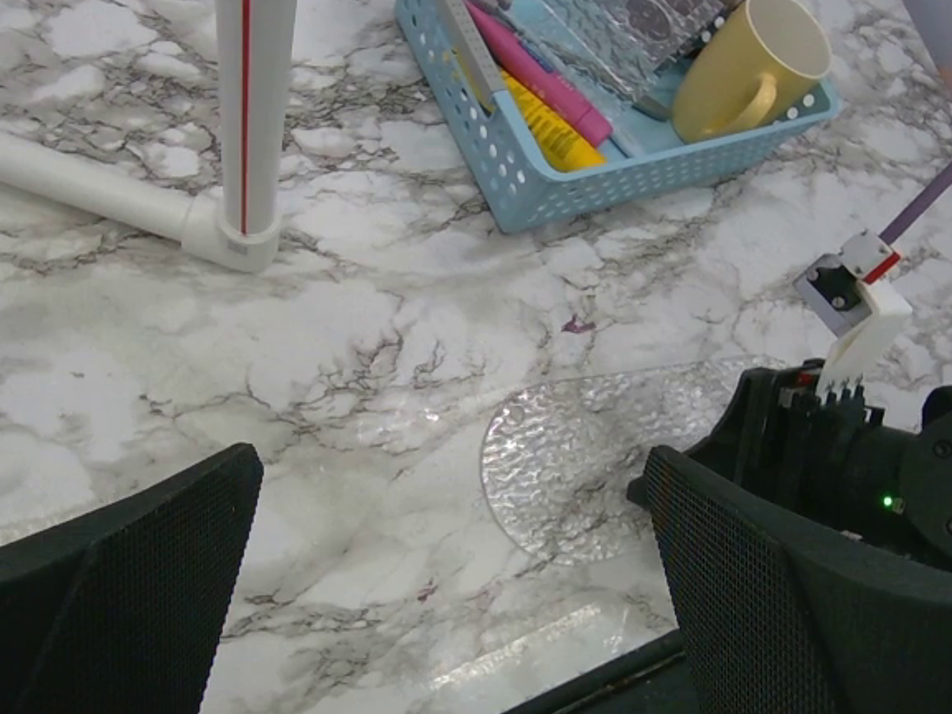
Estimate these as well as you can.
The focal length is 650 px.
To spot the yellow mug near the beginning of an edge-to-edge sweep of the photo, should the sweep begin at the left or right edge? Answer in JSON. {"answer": "right"}
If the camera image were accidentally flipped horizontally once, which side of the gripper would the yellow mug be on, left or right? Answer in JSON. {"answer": "left"}
